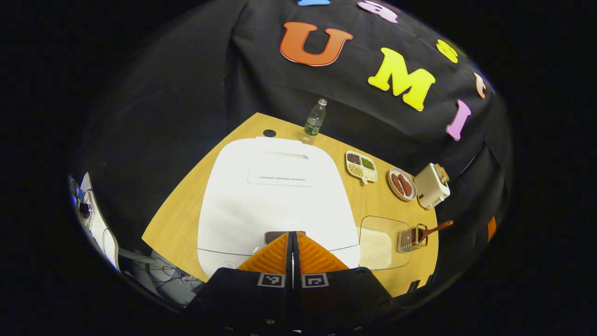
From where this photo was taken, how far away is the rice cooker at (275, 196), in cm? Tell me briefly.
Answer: The rice cooker at (275, 196) has a depth from the camera of 18.2 centimeters.
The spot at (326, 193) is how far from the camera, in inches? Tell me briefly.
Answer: The spot at (326, 193) appears at a camera distance of 8.0 inches.
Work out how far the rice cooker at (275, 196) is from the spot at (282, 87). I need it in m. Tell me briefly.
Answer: The 3D distance between the rice cooker at (275, 196) and the spot at (282, 87) comes to 0.608 meters.
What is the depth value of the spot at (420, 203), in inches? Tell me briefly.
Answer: The camera is separated from the spot at (420, 203) by 19.0 inches.
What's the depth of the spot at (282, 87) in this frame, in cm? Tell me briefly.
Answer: The depth of the spot at (282, 87) is 58.1 centimeters.
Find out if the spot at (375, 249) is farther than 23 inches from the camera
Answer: No
